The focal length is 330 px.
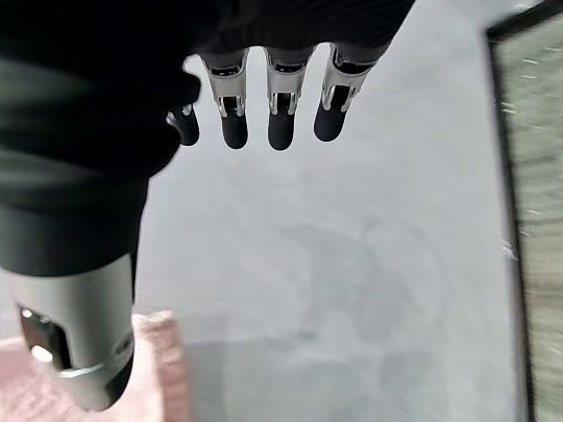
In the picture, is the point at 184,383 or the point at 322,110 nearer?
the point at 322,110

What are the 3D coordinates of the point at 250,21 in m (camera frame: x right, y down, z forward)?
(-0.008, -0.046, 0.082)

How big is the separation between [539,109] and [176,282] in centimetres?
73.8

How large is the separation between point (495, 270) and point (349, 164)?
335 mm

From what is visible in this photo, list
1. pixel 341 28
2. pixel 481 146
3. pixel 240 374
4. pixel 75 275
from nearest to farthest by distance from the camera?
1. pixel 75 275
2. pixel 341 28
3. pixel 240 374
4. pixel 481 146

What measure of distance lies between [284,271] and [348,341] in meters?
0.123

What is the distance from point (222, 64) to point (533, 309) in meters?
0.729

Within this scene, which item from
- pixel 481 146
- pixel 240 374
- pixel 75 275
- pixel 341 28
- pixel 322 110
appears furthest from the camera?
pixel 481 146

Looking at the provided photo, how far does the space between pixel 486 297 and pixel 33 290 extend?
62.6cm

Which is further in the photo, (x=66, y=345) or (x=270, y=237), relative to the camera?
(x=270, y=237)

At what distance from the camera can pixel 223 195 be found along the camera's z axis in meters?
0.340

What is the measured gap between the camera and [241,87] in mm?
152

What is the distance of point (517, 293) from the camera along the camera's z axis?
600 mm

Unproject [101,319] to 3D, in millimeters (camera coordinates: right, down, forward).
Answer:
(-42, 25, 72)

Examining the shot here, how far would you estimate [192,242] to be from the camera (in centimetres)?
31.6

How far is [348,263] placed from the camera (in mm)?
416

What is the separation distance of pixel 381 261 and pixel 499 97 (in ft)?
1.424

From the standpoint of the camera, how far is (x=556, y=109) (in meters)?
0.661

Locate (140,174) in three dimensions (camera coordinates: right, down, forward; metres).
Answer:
(-0.028, -0.007, 0.063)

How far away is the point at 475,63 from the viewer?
0.621 m

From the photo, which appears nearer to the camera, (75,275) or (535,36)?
(75,275)

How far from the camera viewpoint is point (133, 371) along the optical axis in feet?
0.717

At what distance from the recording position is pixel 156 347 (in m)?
0.225
